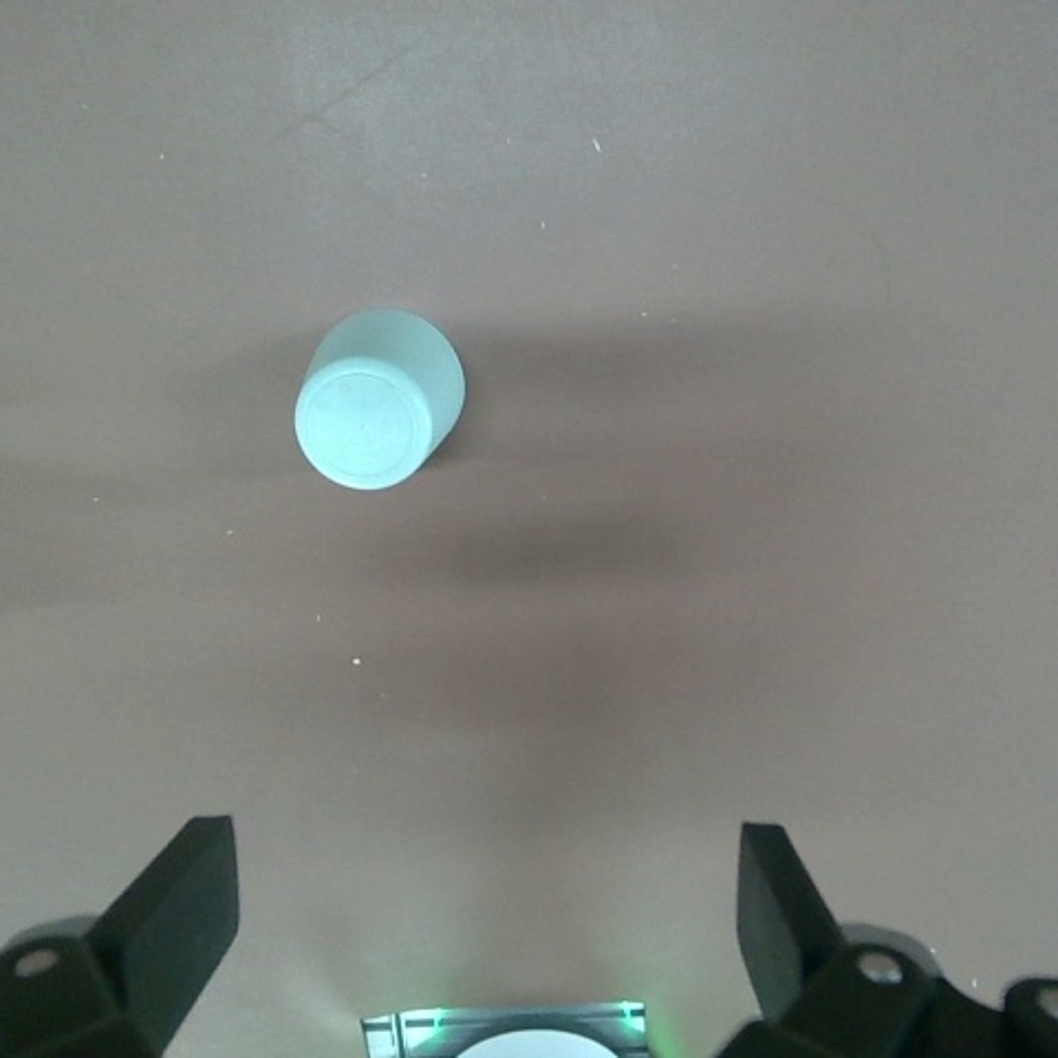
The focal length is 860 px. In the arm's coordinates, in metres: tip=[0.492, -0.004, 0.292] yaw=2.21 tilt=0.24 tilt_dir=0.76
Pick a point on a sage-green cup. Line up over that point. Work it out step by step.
Sage-green cup: pixel (375, 402)
Spot straight below the gripper: (507, 451)
Error right in the image ≈ -0.051 m
Error up in the image ≈ 0.044 m
Image right, in the arm's axes = (cos(yaw), sin(yaw)) = (cos(2.21), sin(2.21)) = (-0.597, 0.803)
Image up, in the arm's axes = (-sin(yaw), cos(yaw)) = (-0.803, -0.597)
Move = error right · image right + error up · image up = -0.051 · (-0.597, 0.803) + 0.044 · (-0.803, -0.597) = (-0.005, -0.067) m
Goal = tip + move = (0.492, -0.004) + (-0.005, -0.067) = (0.487, -0.071) m
Distance to move = √((-0.005)² + (-0.067)²) = 0.067 m
Already lined up (within 0.02 m)? 0.067 ≥ 0.02, so no
